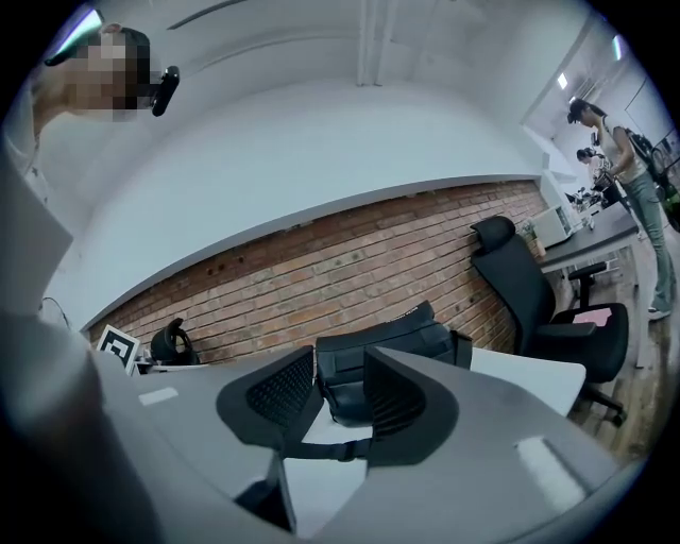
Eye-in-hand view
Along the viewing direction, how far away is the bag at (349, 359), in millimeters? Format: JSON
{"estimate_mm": 318}
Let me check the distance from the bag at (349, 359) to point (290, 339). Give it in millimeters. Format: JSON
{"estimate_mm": 395}
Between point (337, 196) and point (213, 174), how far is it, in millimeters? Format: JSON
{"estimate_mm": 736}
